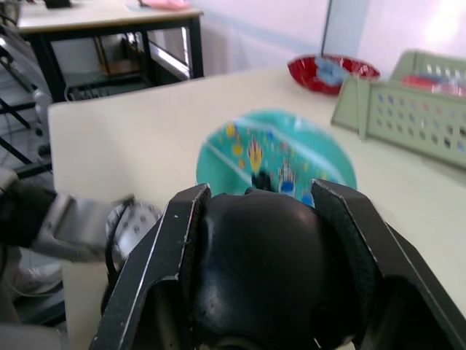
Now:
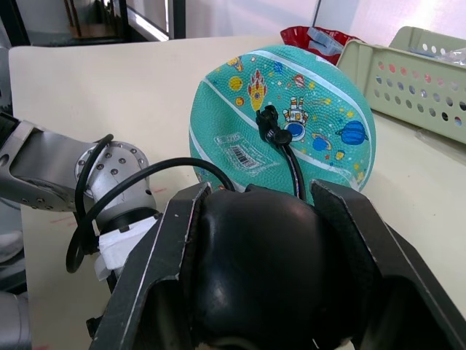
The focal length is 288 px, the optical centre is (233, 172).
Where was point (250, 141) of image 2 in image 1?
hidden
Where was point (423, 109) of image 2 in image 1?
[424, 135]
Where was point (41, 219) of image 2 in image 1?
[79, 268]
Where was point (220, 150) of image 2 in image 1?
hidden
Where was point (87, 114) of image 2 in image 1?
[114, 165]
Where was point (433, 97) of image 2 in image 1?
[433, 125]
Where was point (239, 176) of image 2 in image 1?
hidden
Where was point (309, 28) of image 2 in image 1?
[315, 57]
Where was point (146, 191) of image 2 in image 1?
hidden
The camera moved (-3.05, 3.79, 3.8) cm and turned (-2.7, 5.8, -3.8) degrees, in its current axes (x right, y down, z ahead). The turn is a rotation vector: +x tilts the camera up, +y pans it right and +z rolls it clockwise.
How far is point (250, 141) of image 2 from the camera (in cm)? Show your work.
Same point in image 1: hidden, so can't triangulate
Depth by eye ~ 25.3 cm
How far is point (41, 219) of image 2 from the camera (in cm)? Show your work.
Same point in image 1: (79, 268)
Lens distortion: small
Without the rotation = (79, 268) rotated by (2.7, -5.8, 3.8) degrees = (36, 247)
Shift in y = 247 - 219 = 28 px
Pixels from centre = 247 - 172 = 75 px
Depth = (focal length * move down - pixels from centre * move ahead) / shift = (288 * 3.79 - 75 * 3.8) / 28 = (1091.52 - 285) / 28 = 806.52 / 28 = 28.8 cm
